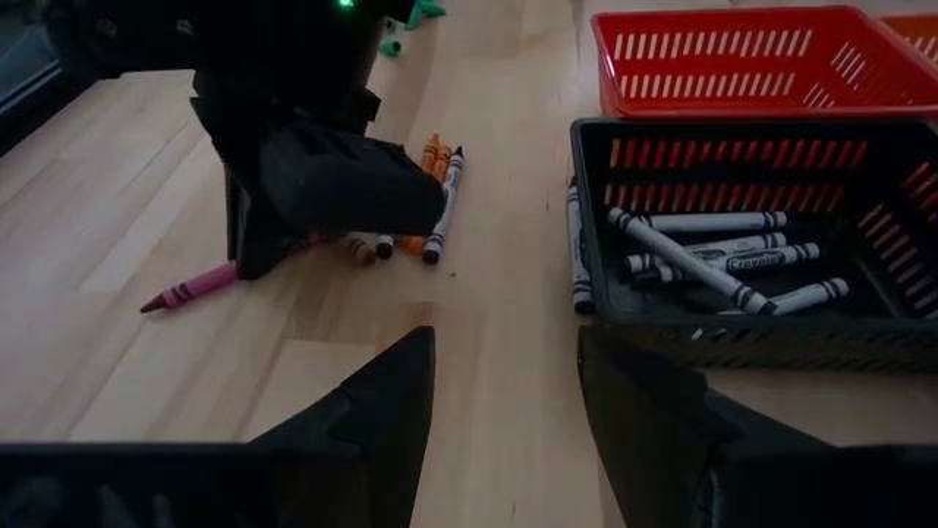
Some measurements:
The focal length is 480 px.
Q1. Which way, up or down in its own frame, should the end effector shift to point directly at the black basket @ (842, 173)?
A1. Up.

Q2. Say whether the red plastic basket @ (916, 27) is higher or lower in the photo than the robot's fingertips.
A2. Higher.

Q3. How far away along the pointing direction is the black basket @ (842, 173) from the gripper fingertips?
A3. 13 cm.

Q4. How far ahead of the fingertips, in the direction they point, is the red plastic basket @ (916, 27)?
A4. 20 cm.

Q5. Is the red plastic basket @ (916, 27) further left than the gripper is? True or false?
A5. False.

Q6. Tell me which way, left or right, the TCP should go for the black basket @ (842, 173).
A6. Right.

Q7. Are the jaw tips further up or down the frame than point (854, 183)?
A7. Down.

